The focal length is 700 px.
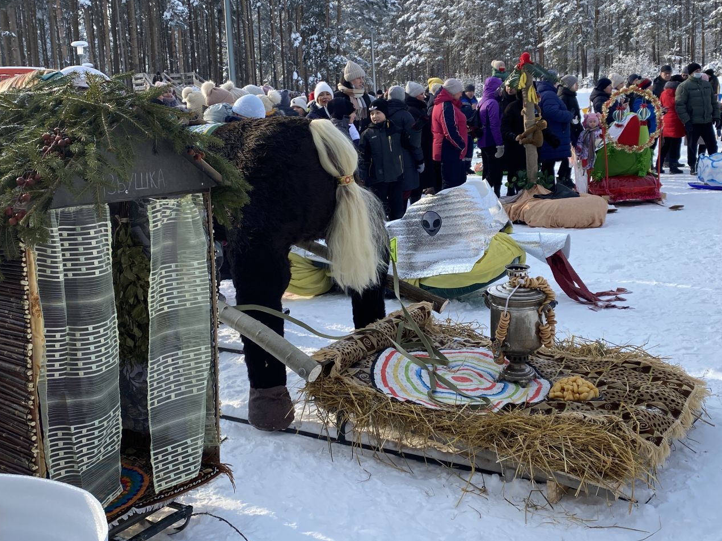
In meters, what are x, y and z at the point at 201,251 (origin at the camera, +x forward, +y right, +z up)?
(2.75, -0.61, 0.07)

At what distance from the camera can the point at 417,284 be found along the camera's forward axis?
567cm

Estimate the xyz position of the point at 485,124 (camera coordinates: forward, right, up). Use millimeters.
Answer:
(9594, 1727, 2023)

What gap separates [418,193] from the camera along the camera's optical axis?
10.6m

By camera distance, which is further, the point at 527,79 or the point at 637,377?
the point at 527,79

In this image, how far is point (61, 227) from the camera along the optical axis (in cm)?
228

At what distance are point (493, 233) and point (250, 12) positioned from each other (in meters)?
30.8

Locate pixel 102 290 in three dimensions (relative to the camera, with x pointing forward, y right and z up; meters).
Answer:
(2.39, -0.85, -0.06)

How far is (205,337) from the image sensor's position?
2808mm

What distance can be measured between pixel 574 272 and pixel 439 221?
119 cm

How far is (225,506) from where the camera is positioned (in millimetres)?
3022

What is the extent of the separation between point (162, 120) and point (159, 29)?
36200 millimetres

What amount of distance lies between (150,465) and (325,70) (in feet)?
105

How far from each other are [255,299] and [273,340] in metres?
0.42

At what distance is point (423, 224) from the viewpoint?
5.80 metres

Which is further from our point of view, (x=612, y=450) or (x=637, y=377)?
(x=637, y=377)

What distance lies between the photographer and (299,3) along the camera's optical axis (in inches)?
1252

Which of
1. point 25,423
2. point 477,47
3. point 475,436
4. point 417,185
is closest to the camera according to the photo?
point 25,423

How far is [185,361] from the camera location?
9.09 feet

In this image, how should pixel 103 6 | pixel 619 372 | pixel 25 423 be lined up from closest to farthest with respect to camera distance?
pixel 25 423 < pixel 619 372 < pixel 103 6

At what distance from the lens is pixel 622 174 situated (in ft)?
33.2

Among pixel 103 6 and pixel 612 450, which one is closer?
pixel 612 450

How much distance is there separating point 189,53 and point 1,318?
3703cm
